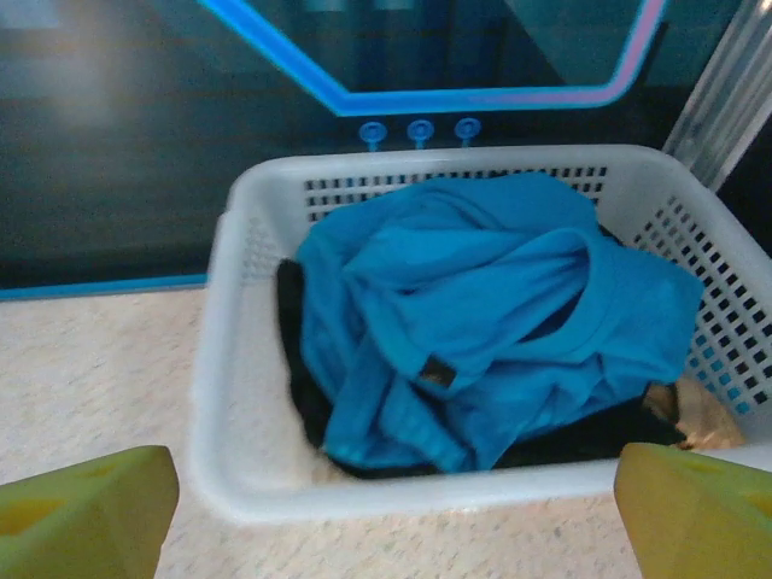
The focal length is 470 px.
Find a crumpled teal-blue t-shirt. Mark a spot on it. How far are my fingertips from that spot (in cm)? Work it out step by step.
Where the fingertips would meet: at (394, 469), depth ≈ 9.3 cm
Crumpled teal-blue t-shirt: at (483, 325), depth ≈ 23.6 cm
Ahead = object depth − fingertip depth = 23.6 − 9.3 = 14.3 cm
Right of the fingertips ≈ 4.6 cm
Down from the fingertips ≈ -1.9 cm
Distance = √(ahead² + right² + down²) = √(14.3² + 4.6² + (-1.9)²) = 15.1 cm
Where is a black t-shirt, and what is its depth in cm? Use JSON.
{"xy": [302, 398], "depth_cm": 30.2}
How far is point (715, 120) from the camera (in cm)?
35.0
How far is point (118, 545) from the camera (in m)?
0.08
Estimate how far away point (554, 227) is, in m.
0.28
